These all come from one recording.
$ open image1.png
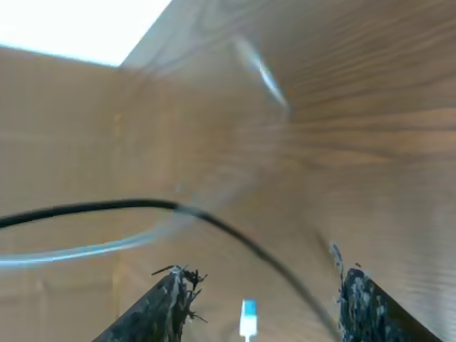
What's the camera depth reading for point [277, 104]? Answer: about 15.2 inches
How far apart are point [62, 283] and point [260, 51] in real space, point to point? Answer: about 31.9 inches
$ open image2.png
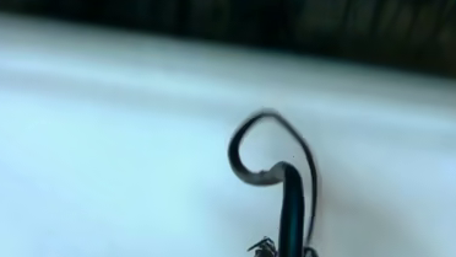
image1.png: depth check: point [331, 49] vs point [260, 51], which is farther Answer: point [260, 51]
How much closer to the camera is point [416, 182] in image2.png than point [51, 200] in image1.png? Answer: 23.4 inches
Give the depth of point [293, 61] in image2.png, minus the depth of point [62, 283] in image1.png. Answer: -24.3 inches
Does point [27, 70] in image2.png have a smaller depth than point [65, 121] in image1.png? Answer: yes
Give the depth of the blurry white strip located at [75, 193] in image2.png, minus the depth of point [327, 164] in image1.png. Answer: 2.6 inches
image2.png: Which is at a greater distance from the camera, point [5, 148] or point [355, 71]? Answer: point [5, 148]
